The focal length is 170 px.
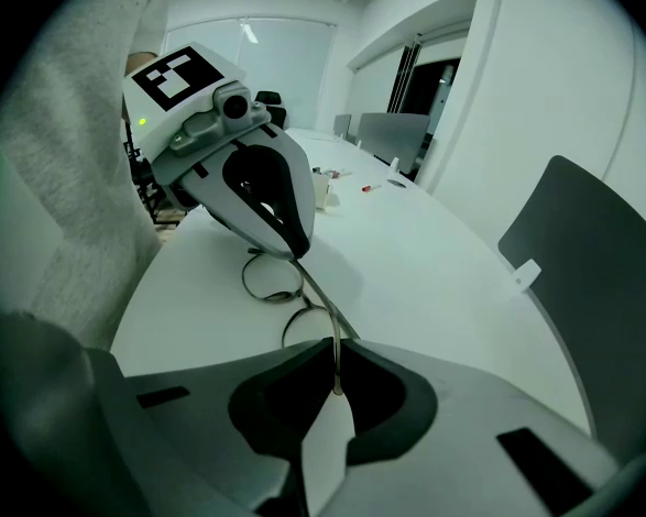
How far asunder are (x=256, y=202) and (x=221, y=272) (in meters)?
0.092

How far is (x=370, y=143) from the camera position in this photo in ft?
2.958

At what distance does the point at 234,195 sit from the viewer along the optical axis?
0.341 ft

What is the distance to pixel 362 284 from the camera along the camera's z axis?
171mm

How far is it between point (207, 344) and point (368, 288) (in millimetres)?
153

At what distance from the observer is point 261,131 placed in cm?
11.6

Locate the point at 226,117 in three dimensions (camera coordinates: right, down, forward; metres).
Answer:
(-0.071, -0.100, 0.089)

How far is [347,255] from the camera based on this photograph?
201 millimetres

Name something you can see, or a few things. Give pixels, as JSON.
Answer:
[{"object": "glasses", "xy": [270, 285]}]

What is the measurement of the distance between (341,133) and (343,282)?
1.903 metres

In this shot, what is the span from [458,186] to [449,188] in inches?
1.59

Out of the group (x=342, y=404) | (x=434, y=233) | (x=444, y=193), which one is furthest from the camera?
(x=444, y=193)

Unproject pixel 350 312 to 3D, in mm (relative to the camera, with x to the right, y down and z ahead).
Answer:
(25, 50, 146)

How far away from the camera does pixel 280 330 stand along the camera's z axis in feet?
0.413

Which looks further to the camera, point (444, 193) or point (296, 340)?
point (444, 193)

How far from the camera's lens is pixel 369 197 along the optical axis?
35.7cm

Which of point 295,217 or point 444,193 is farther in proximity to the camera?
point 444,193

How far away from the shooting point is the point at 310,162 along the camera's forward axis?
20.35 inches
